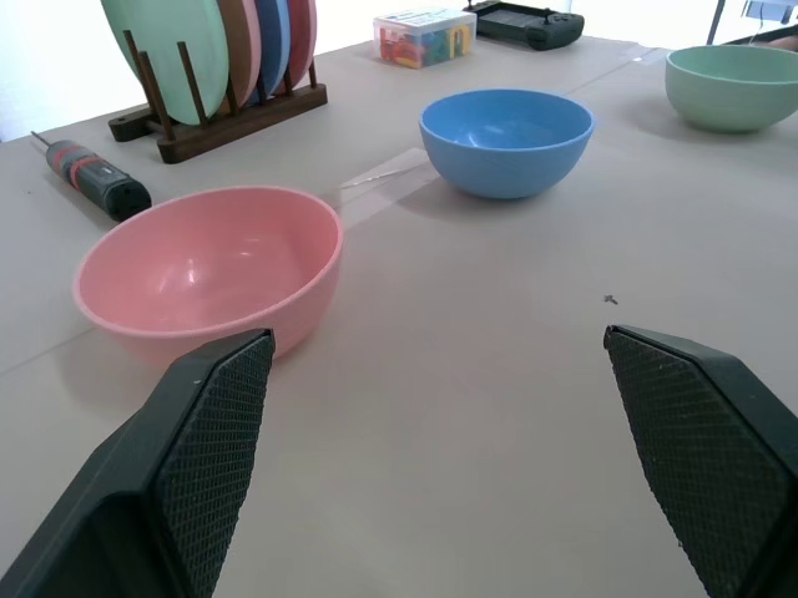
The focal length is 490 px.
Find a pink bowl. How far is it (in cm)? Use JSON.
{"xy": [211, 270], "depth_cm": 31.0}
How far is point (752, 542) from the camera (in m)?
0.062
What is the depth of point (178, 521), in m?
0.062
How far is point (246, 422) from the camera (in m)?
0.086
